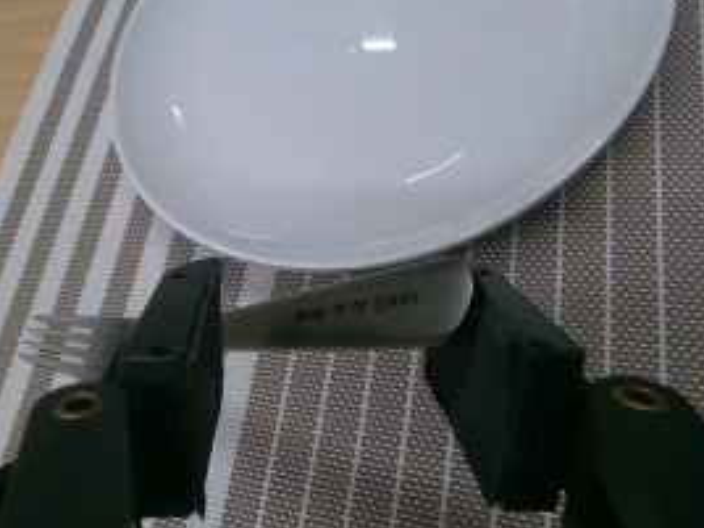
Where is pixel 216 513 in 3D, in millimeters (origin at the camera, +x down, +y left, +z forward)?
(76, 41, 170)

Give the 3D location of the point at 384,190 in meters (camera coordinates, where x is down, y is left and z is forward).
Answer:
(-0.025, -0.010, 0.197)

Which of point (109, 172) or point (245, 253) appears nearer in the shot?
point (245, 253)

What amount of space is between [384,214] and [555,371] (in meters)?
0.121

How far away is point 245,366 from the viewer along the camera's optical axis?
0.611 ft

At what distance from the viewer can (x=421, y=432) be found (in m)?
0.168

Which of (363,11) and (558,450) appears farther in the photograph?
(363,11)

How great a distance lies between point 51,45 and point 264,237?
184 millimetres

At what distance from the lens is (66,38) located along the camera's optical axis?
0.274 m

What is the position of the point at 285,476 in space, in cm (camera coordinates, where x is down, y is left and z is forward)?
(6.4, 2.0, 17.1)

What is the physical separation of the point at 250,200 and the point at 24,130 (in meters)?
0.138

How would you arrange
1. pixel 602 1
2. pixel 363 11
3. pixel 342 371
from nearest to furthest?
pixel 342 371 → pixel 602 1 → pixel 363 11

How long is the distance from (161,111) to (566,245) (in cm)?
15.7

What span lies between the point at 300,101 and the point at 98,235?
9.7 cm

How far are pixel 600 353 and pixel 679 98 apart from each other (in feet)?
0.283

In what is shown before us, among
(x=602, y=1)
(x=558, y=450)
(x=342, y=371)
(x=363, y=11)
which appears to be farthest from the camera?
(x=363, y=11)

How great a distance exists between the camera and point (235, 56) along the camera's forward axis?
0.234 metres

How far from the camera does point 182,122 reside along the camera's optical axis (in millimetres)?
222

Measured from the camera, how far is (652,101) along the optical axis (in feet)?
0.633

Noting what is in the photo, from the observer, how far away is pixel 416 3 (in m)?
0.226

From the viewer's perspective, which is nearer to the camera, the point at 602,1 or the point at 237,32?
the point at 602,1

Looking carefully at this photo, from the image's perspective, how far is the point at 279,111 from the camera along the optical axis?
22.1 cm

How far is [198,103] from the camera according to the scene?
227 millimetres
